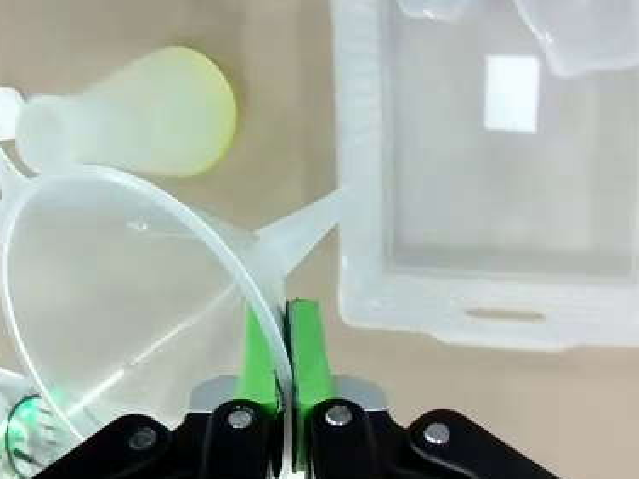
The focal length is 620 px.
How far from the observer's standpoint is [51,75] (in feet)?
1.69

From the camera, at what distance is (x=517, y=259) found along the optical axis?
42.7 cm

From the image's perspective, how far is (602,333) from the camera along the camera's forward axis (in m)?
0.35

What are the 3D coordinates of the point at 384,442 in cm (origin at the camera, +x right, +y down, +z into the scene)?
(1.2, 3.6, 10.5)

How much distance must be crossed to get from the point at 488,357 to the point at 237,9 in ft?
1.08

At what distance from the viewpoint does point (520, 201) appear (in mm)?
416

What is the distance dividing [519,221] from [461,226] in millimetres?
42

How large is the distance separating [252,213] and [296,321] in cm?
35.4

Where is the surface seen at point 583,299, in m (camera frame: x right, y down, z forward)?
(0.184, 0.044, 0.399)

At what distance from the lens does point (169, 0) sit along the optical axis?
1.501 feet

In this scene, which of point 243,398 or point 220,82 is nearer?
point 243,398

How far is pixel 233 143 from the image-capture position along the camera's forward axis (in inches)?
18.69

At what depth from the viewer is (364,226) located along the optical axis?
1.340 ft

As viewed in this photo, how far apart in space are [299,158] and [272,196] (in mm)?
38

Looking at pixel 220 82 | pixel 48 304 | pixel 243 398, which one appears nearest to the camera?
pixel 243 398

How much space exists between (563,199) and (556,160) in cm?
2.8

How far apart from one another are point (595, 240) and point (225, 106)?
0.949 ft

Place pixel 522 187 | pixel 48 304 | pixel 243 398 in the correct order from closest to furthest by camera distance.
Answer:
pixel 243 398 < pixel 48 304 < pixel 522 187

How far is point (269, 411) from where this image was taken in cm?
10.8

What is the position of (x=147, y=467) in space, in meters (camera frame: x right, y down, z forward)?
(-0.027, 0.038, 0.092)

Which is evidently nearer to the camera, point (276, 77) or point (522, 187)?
point (522, 187)

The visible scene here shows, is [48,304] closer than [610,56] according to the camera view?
Yes

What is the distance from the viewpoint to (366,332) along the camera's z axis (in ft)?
1.58
